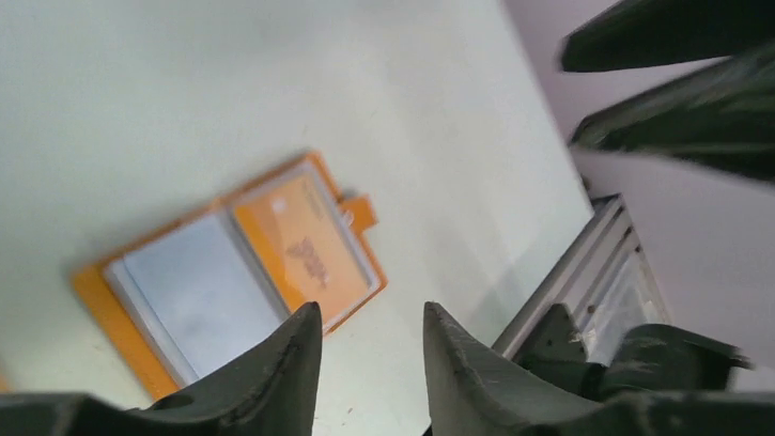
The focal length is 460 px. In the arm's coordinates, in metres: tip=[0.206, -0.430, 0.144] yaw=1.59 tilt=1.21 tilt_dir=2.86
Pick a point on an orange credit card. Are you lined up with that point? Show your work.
Orange credit card: at (312, 259)
Spot straight below the gripper: (228, 333)
Gap right in the image ≈ 0.048 m
Gap up in the image ≈ 0.046 m
Image right, in the arm's axes = (cos(yaw), sin(yaw)) = (cos(1.59), sin(1.59)) = (-0.019, 1.000)
Image up, in the arm's axes = (-sin(yaw), cos(yaw)) = (-1.000, -0.019)
Move = gap right · image right + gap up · image up = 0.048 · (-0.019, 1.000) + 0.046 · (-1.000, -0.019) = (-0.047, 0.047) m
New position = tip + move = (0.206, -0.430) + (-0.047, 0.047) = (0.159, -0.383) m
Distance to move = √((-0.047)² + 0.047²) = 0.066 m
Lined up (within 0.02 m)? 0.066 ≥ 0.02, so no
